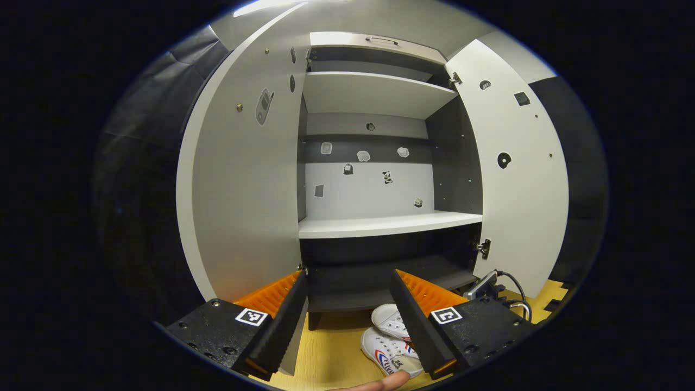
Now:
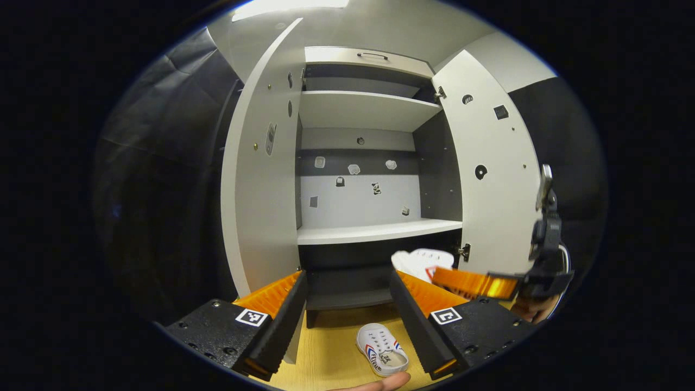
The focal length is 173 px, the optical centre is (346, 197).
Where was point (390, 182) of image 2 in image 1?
[402, 171]
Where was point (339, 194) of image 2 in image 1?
[347, 183]
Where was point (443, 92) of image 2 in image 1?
[458, 77]
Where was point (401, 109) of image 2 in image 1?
[414, 93]
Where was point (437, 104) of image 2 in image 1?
[453, 90]
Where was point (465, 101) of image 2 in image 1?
[482, 86]
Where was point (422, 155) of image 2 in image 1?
[436, 143]
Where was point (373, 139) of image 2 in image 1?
[383, 125]
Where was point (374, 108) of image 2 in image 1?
[385, 91]
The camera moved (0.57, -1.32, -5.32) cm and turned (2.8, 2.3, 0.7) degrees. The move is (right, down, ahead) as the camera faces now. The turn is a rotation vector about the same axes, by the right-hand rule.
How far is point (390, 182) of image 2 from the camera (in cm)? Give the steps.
Same point in image 1: (402, 171)
Lens distortion: small
With the camera's turn undone = (402, 171) rotated by (-2.8, -2.3, -0.7) degrees = (394, 179)
Parallax in x = 394 - 390 = 4 px, too small to triangulate
Estimated depth: about 69.0 cm
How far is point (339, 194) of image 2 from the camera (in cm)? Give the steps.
Same point in image 1: (347, 183)
Lens distortion: small
With the camera's turn undone = (347, 183) rotated by (-2.8, -2.3, -0.7) degrees = (340, 192)
Parallax in y = 192 - 194 = -2 px, too small to triangulate
Estimated depth: about 64.8 cm
